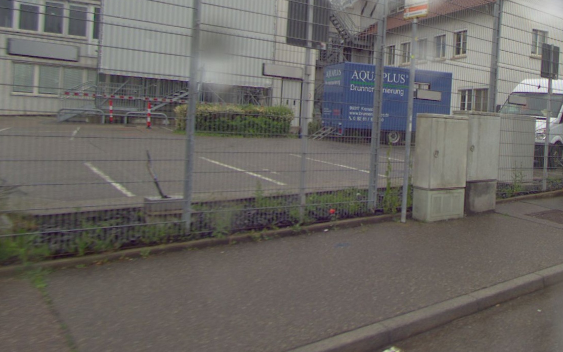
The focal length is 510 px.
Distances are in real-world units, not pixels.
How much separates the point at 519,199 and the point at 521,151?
1384 millimetres

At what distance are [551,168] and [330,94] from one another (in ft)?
36.9

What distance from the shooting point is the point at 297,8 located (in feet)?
18.7

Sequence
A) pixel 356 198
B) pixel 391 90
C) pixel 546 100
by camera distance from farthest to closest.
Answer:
pixel 391 90 → pixel 546 100 → pixel 356 198

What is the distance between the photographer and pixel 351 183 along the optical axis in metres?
7.90

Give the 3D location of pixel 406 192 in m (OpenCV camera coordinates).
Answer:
(1.62, 0.21, 6.49)

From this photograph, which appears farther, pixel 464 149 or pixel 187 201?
pixel 464 149

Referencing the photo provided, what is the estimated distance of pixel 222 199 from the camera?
6.10 meters

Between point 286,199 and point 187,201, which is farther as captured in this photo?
point 286,199

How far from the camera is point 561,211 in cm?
743

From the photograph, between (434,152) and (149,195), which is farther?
(434,152)

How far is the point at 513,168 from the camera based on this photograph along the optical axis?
8.99 meters

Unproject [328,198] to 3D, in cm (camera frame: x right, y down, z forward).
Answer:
(63, 29, 670)

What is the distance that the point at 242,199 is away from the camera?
20.5 feet

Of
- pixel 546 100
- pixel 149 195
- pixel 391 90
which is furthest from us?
pixel 391 90

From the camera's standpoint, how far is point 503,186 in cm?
825

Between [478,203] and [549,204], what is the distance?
5.48 ft

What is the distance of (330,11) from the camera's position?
5.96 m

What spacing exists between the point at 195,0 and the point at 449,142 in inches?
147

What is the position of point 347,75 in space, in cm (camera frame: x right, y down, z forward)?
(236, -344, 1776)

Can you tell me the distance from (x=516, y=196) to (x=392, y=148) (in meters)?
2.92

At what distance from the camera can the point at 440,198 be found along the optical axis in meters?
6.69

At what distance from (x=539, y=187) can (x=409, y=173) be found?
146 inches
